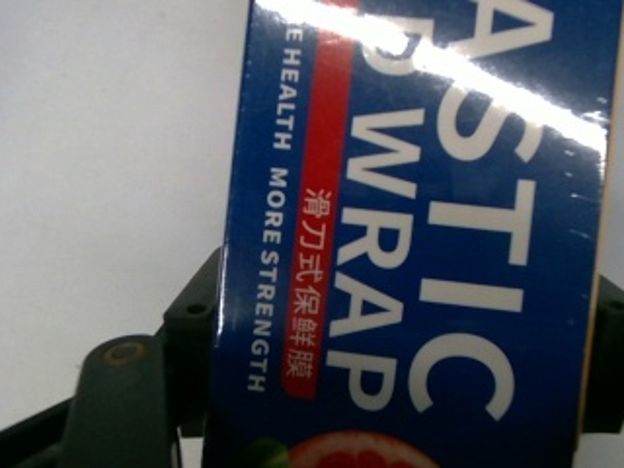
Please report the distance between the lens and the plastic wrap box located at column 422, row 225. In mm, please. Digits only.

57

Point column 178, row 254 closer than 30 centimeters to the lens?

Yes

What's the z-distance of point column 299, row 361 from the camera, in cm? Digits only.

6.3

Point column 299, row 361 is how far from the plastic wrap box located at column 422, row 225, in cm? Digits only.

2.7

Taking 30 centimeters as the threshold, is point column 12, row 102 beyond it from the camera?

No

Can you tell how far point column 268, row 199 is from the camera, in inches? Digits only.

2.4

